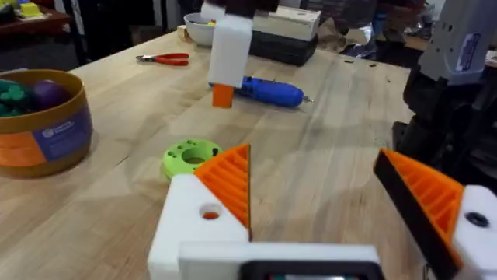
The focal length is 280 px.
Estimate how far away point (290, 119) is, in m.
0.56
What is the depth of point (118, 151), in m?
0.43
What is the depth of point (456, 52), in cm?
35.4
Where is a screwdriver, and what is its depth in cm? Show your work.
Location: (268, 90)
Edge pixels: (268, 102), (273, 81)
Size in pixels = √((273 - 268)² + (102 - 81)²) = 22 px
Physical size ≈ 4.6 cm
Distance from the camera = focal length · physical size / size in pixels = 280 · 4.6 / 22 = 58.5 cm
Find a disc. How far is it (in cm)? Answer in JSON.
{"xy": [190, 158], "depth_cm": 42.6}
